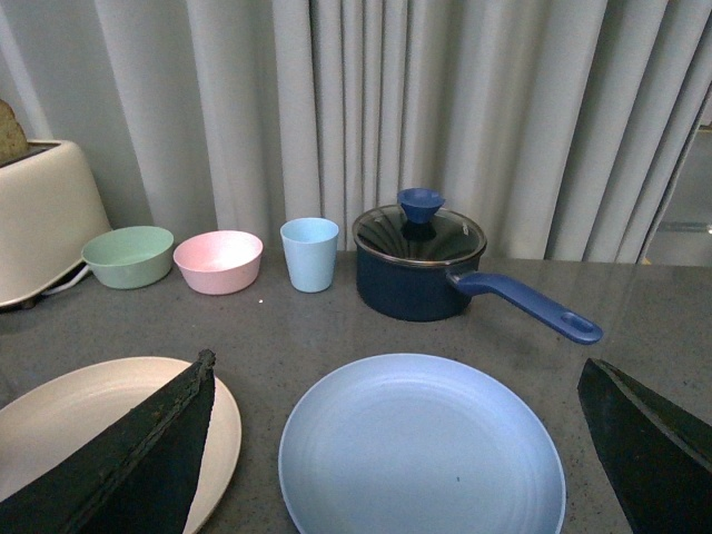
**From this vantage point, how far off is the blue plate at pixel (422, 451)?
A. 4.0cm
B. 8.5cm
C. 38.2cm
D. 18.0cm**
C

**i need the depth for the beige plate at pixel (78, 394)
A. 28.5cm
B. 41.6cm**
B

**i need the depth for pixel (107, 347)
A. 50.0cm
B. 73.9cm
C. 33.9cm**
A

**Estimate depth: pixel (661, 169).
A. 60.3cm
B. 276.5cm
C. 129.1cm**
A

**How far off is pixel (129, 425) from whoever took this picture?
A. 11.2cm
B. 16.8cm
C. 7.5cm
D. 25.1cm**
C

**Please give distance of pixel (314, 149) from the blue plate at pixel (422, 451).
A. 186.8cm
B. 20.3cm
C. 42.6cm
D. 89.2cm**
C

